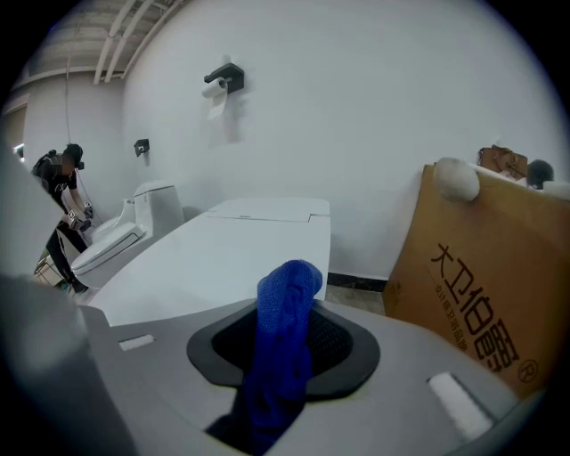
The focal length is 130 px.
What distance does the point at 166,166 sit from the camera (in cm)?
81.8

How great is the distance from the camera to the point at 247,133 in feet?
1.756

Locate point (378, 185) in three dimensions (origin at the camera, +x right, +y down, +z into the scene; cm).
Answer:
(36.6, -16.8, 45.0)

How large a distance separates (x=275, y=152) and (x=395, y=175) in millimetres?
497

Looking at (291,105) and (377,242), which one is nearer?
(291,105)

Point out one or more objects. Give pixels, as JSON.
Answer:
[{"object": "cardboard box", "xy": [484, 294]}]

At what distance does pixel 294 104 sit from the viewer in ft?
1.385

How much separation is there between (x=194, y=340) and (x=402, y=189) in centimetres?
65.6

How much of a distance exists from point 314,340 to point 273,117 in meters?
0.676

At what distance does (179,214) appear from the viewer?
0.686 meters

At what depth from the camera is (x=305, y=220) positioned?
0.312m

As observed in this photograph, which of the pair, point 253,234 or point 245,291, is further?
point 253,234

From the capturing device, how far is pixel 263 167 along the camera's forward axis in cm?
58.7

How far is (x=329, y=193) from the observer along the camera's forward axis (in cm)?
53.7

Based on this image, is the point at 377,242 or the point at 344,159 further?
the point at 377,242

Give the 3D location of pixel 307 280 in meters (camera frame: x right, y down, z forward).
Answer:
(0.017, 0.038, 0.094)

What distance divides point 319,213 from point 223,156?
23.75 inches

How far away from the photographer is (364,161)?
0.434m
